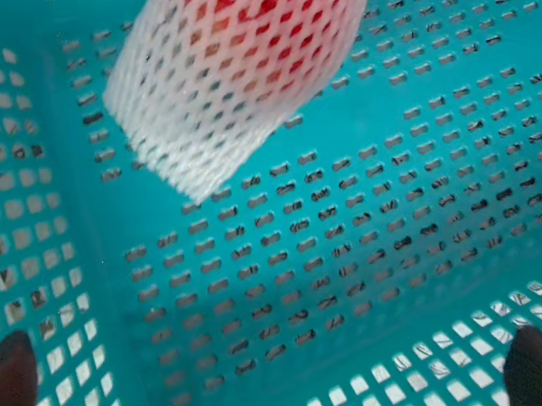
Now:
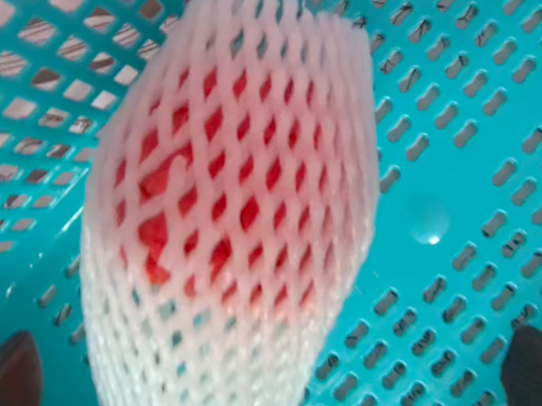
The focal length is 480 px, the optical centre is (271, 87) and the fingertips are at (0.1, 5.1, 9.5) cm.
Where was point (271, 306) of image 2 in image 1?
[278, 54]
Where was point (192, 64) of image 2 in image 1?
out of view
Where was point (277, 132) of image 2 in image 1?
out of view
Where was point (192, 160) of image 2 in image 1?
out of view
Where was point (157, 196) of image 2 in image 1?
out of view
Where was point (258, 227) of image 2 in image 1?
[294, 3]
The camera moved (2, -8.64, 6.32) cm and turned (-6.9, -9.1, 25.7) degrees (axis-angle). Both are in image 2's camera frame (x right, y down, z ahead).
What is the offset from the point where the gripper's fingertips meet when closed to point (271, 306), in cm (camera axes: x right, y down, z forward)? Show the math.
Same point in image 1: (278, 54)
Lens distortion: small
Without the rotation = (278, 54) rotated by (6.9, 9.1, -25.7) degrees = (325, -21)
Parallax in y = -21 - 306 = -327 px
Pixels from centre = -21 - 87 = -108 px
Depth = (focal length × move down - pixels from centre × move ahead) / parallax = (480 × (-8.64) - (-108) × 6.32) / (-327) = (-4147.2 - (-682.56)) / (-327) = -3464.64 / (-327) = 10.6 cm
Right of the camera ≈ 0.0 cm
Down from the camera ≈ 4.5 cm
Offset = (right, down, depth) - fingertips = (0.0, 4.5, 10.6) - (0.1, 5.1, 9.5) = (-0.1, -0.6, 1.1) cm
Would closing now pinch that exact spot? maybe
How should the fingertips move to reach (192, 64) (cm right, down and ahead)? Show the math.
Same point in image 1: out of view, so can't triangulate
Estimated depth ≈ 11.3 cm
Right of the camera = (x - centre x) × depth / focal length = (192 - 271) × 11.3 / 480 = -1.9 cm
Down from the camera = (y - centre y) × depth / focal length = (64 - 87) × 11.3 / 480 = -0.5 cm
Offset = (right, down, depth) - fingertips = (-1.9, -0.5, 11.3) - (0.1, 5.1, 9.5) = (-2.0, -5.6, 1.8) cm
Would closing now pinch that exact spot? no
